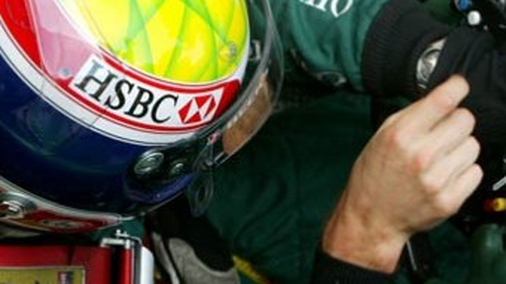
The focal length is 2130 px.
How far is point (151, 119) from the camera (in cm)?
152.8
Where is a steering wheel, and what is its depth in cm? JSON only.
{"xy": [494, 202], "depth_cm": 180.0}
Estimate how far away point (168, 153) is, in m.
1.566
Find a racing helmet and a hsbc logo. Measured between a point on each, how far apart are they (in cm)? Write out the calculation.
Racing helmet: at (91, 61), depth ≈ 150.0 cm
Hsbc logo: at (143, 98), depth ≈ 151.5 cm
Difference in the image plane ≈ 4.5 cm
Depth difference = 151.5 - 150.0 = 1.5 cm
Straight-line distance = √(difference in the image plane² + depth difference²) = √(4.5² + 1.5²) = 4.7 cm
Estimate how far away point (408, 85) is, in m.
1.768
